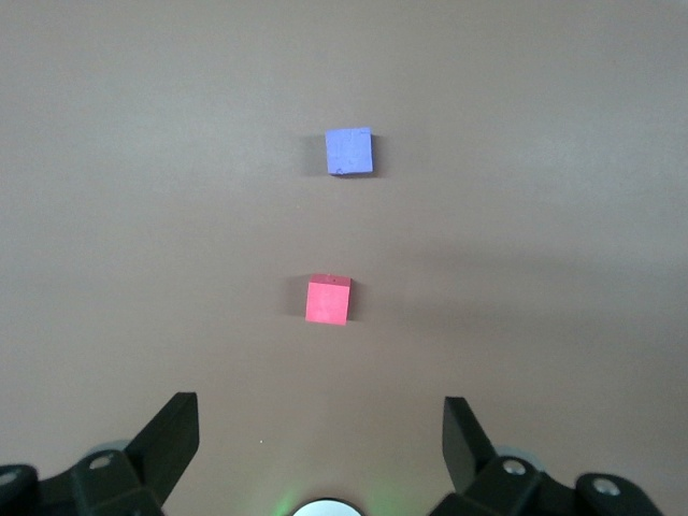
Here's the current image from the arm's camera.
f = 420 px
Are my fingertips within 30 cm of the pinkish-red cube seen at (328, 290)? Yes or no? No
